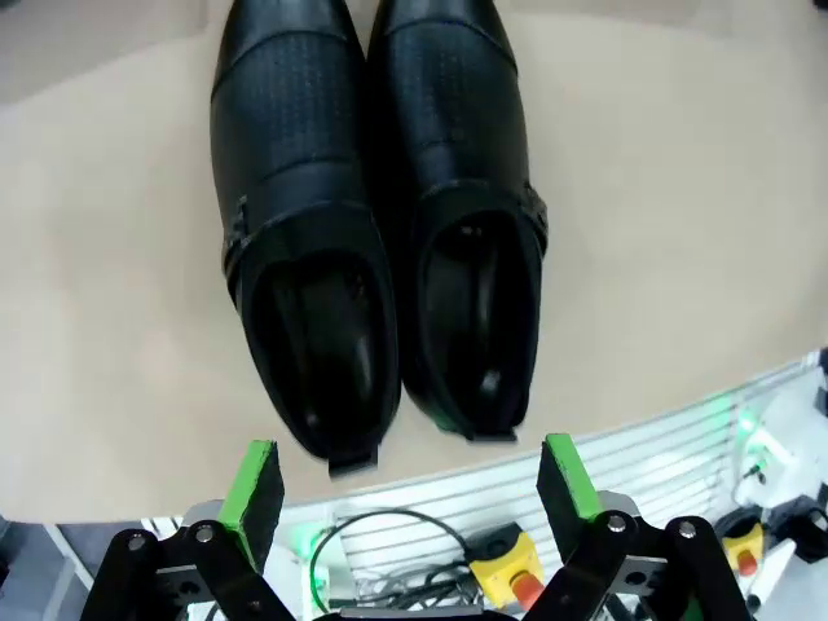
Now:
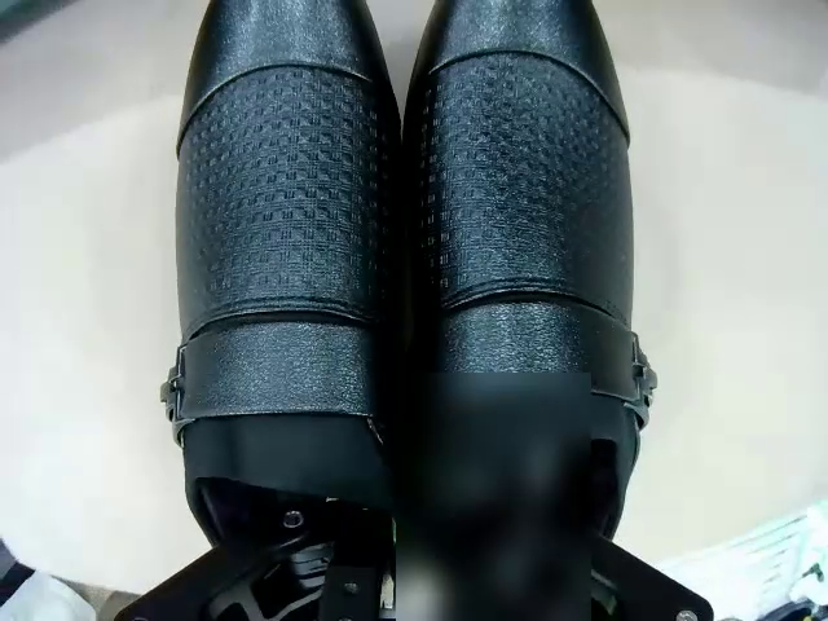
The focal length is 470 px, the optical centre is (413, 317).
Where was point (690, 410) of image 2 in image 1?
[596, 277]
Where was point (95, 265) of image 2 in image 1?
[110, 181]
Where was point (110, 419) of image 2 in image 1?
[116, 318]
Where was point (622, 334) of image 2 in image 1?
[517, 164]
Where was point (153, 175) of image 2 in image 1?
[165, 104]
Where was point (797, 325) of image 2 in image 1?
[682, 210]
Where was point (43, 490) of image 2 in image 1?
[43, 410]
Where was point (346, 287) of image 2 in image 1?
[340, 136]
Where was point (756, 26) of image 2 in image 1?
out of view
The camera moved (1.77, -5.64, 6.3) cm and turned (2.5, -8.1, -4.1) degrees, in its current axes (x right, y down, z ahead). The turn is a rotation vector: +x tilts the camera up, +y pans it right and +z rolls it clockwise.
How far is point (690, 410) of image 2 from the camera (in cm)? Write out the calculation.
Same point in image 1: (596, 277)
Lens distortion: too large to triangulate
Depth ≈ 22.7 cm
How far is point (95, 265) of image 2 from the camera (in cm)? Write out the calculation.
Same point in image 1: (110, 181)
Lens distortion: too large to triangulate
Depth ≈ 19.5 cm
